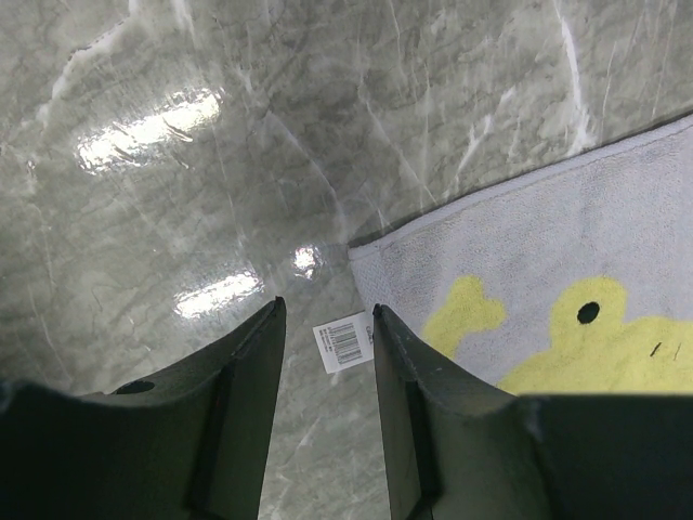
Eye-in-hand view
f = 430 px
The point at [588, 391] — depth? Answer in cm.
Roughly 27.1 cm
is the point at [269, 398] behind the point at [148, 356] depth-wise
No
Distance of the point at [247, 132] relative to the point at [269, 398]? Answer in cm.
Roughly 10.6 cm
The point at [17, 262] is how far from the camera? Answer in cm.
Roughly 17.3 cm
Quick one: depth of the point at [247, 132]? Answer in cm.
Roughly 17.2 cm
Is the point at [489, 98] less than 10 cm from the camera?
No
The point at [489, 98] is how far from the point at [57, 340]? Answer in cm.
Roughly 22.1 cm
